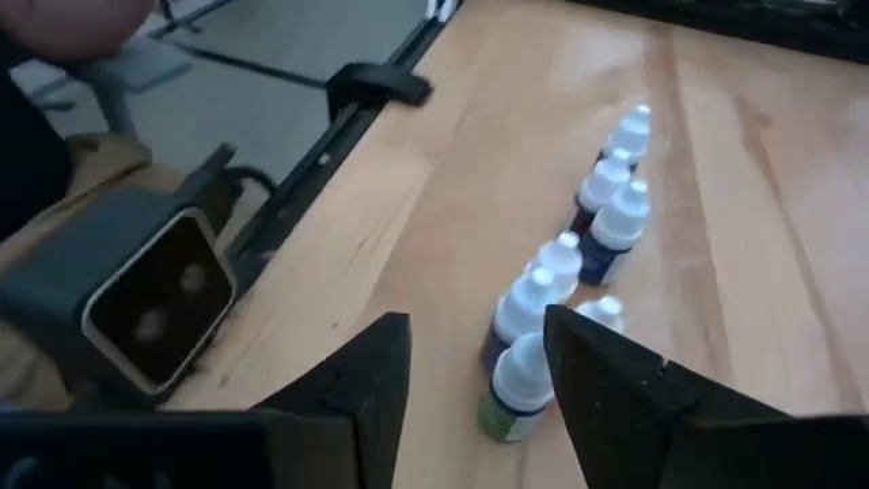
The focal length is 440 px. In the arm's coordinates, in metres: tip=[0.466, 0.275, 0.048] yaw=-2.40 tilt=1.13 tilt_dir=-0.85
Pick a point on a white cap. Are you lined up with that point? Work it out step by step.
White cap: at (520, 375)
Going straight down, the gripper lands at: (459, 407)
Error right in the image ≈ 0.012 m
Error up in the image ≈ -0.007 m (measured parallel to the ground, though from here the point appears above the landing spot)
Image right, in the arm's axes = (cos(yaw), sin(yaw)) = (cos(-2.40), sin(-2.40)) = (-0.737, -0.675)
Image up, in the arm's axes = (-sin(yaw), cos(yaw)) = (0.675, -0.737)
Move = error right · image right + error up · image up = 0.012 · (-0.737, -0.675) + (-0.007) · (0.675, -0.737) = (-0.014, -0.003) m
Target = tip + move = (0.466, 0.275) + (-0.014, -0.003) = (0.452, 0.272) m
Length of the move = √((-0.014)² + (-0.003)²) = 0.014 m
Lined up (within 0.02 m)? 0.014 < 0.02, so yes
